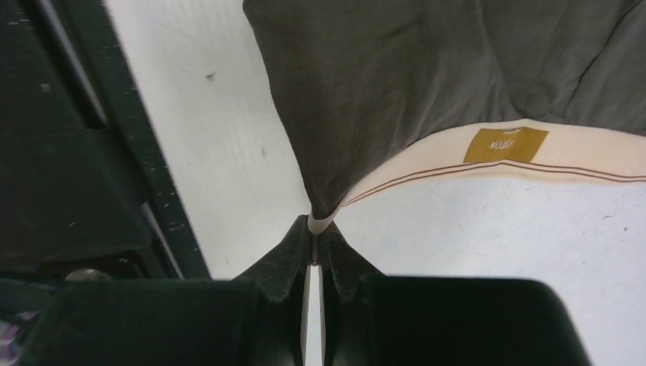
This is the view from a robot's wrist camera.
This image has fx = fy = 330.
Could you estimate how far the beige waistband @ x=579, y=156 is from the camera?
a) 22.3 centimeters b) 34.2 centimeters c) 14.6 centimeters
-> a
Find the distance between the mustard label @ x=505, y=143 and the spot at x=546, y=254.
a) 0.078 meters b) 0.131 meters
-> b
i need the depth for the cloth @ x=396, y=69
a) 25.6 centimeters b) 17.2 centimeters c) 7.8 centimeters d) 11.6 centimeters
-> b
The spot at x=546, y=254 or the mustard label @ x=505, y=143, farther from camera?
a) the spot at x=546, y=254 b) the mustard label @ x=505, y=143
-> a
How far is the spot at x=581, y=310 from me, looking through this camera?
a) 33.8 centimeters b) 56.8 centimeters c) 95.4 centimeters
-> a
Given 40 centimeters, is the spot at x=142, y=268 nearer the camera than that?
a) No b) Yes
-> b
